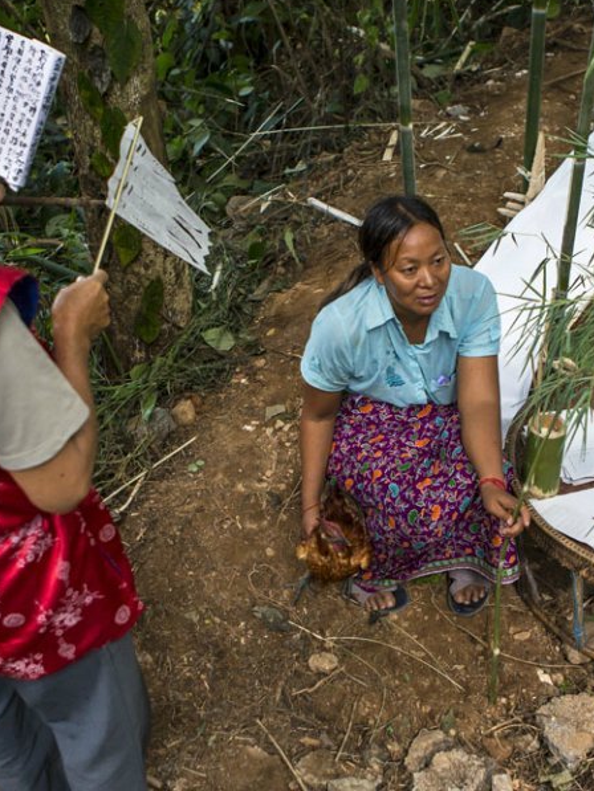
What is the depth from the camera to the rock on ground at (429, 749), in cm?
215.8
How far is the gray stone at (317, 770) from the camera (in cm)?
213.1
